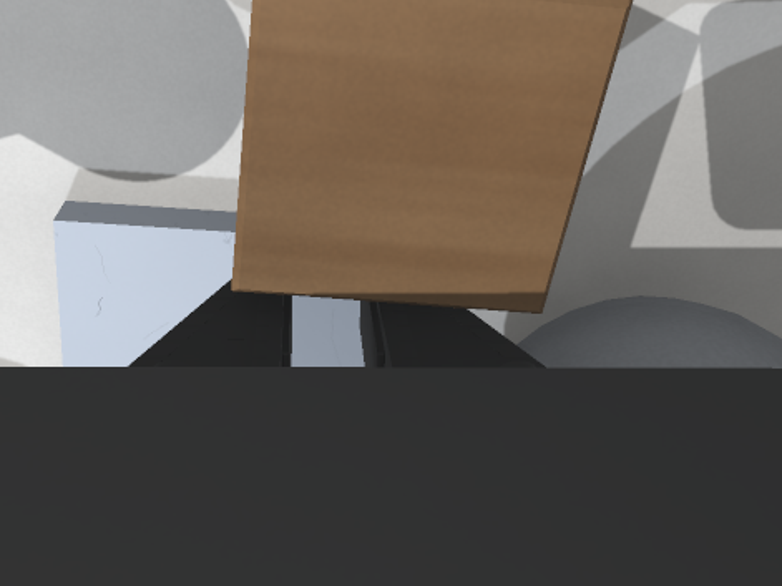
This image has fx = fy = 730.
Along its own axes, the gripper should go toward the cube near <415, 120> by 0.9 cm right and 3.7 cm up.
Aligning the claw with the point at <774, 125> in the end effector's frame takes 8.4 cm right and 2.2 cm up.
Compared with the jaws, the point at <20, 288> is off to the left.
